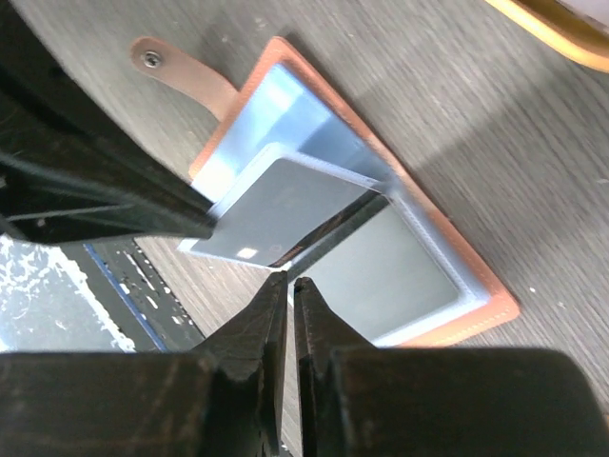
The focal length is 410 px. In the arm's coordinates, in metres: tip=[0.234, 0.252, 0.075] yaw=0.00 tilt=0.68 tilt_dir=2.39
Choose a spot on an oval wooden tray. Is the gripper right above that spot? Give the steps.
Oval wooden tray: at (585, 48)
Where the gripper would land: (353, 227)
Offset right in the image ≈ 0.073 m
Offset up in the image ≈ 0.078 m
Image right, in the arm's axes = (cos(yaw), sin(yaw)) = (cos(0.00), sin(0.00)) = (1.000, 0.000)
Image up, in the arm's axes = (-sin(yaw), cos(yaw)) = (0.000, 1.000)
Move = offset right · image right + offset up · image up = 0.073 · (1.000, 0.000) + 0.078 · (0.000, 1.000) = (0.073, 0.078) m
Target = tip + move = (0.234, 0.252) + (0.073, 0.078) = (0.307, 0.330) m
Length of the move = √(0.073² + 0.078²) = 0.107 m
Lined up (within 0.02 m)? 0.107 ≥ 0.02, so no
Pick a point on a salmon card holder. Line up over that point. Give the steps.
Salmon card holder: at (488, 296)
Where the gripper would land: (353, 227)
Offset right in the image ≈ 0.063 m
Offset up in the image ≈ -0.021 m
Image right, in the arm's axes = (cos(yaw), sin(yaw)) = (cos(0.00), sin(0.00)) = (1.000, 0.000)
Image up, in the arm's axes = (-sin(yaw), cos(yaw)) = (0.000, 1.000)
Move = offset right · image right + offset up · image up = 0.063 · (1.000, 0.000) + (-0.021) · (0.000, 1.000) = (0.063, -0.021) m
Target = tip + move = (0.234, 0.252) + (0.063, -0.021) = (0.297, 0.231) m
Length of the move = √(0.063² + (-0.021)²) = 0.066 m
Lined up before the move (within 0.02 m)? 0.066 ≥ 0.02, so no
